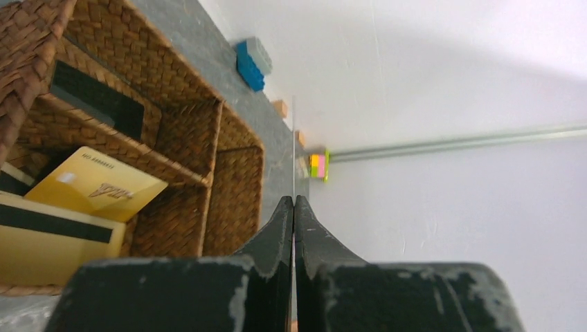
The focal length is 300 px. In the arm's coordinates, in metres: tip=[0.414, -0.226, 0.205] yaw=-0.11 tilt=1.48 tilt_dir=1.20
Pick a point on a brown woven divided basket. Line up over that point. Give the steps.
Brown woven divided basket: at (199, 149)
Going straight down, the gripper lands at: (41, 230)
Error right in the image ≈ 0.081 m
Error up in the image ≈ 0.090 m
Image right, in the arm's axes = (cos(yaw), sin(yaw)) = (cos(-0.11), sin(-0.11)) = (0.994, -0.110)
Image up, in the arm's axes = (-sin(yaw), cos(yaw)) = (0.110, 0.994)
Move = error right × image right + error up × image up = 0.081 × (0.994, -0.110) + 0.090 × (0.110, 0.994) = (0.090, 0.081) m
Goal = tip + move = (0.414, -0.226) + (0.090, 0.081) = (0.504, -0.145) m
Length of the move = √(0.090² + 0.081²) = 0.121 m
Already lined up (within 0.02 m)? 0.121 ≥ 0.02, so no
